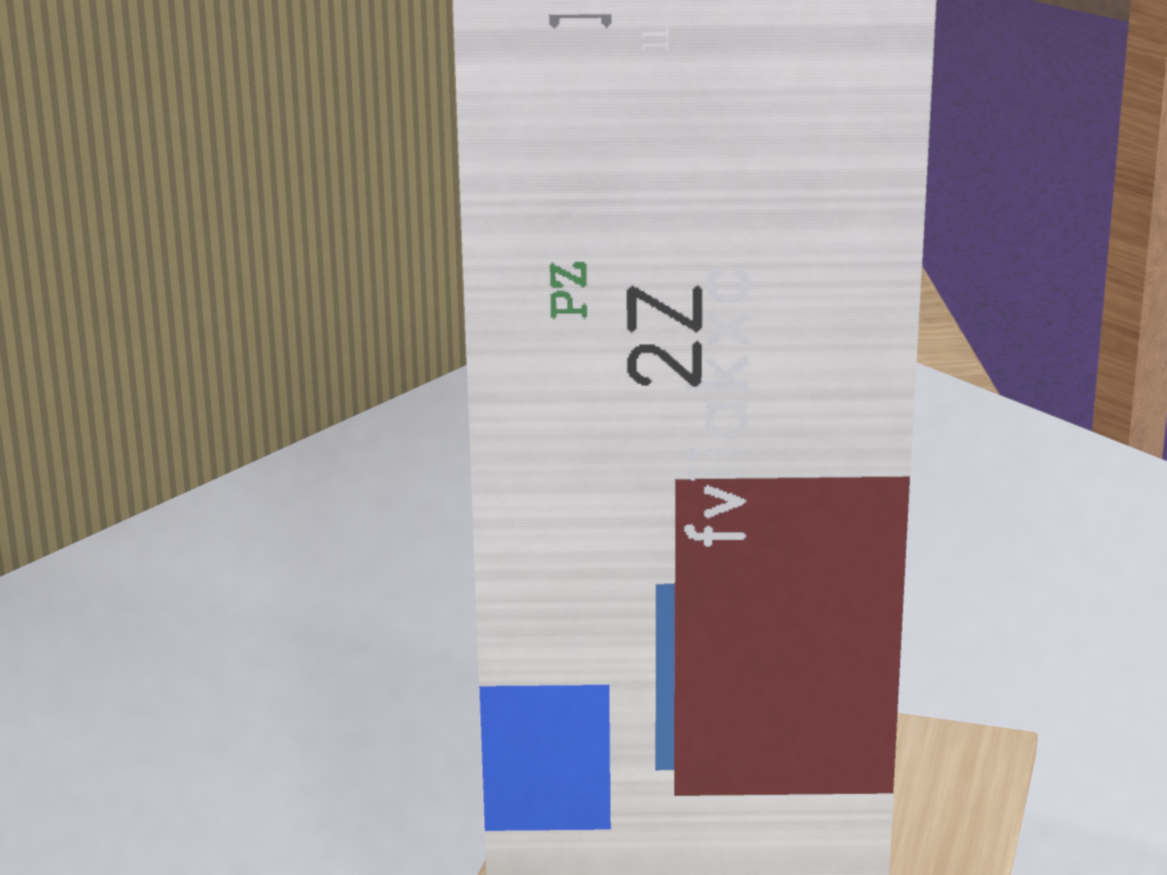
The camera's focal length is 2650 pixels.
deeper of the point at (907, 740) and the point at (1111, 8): the point at (1111, 8)
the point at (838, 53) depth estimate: 41.0 centimetres
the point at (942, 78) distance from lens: 438.2 centimetres
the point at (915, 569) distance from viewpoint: 122.2 centimetres
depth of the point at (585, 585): 45.6 centimetres
